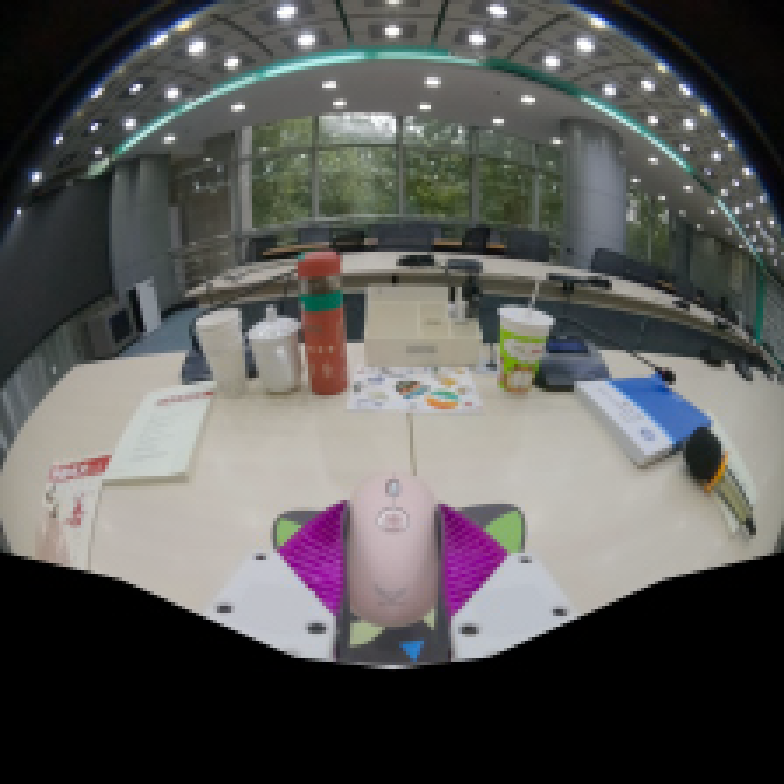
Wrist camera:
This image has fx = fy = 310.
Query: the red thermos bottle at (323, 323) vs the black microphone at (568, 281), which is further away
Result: The black microphone
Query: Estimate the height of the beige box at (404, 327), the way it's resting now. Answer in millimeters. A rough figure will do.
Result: 107 millimetres
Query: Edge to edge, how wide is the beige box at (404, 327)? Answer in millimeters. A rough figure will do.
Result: 216 millimetres
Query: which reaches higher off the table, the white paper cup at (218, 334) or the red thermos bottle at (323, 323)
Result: The red thermos bottle
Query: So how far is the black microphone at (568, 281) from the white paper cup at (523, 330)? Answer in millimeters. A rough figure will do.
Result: 1454 millimetres
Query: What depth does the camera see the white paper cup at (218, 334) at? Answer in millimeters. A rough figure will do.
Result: 421 millimetres
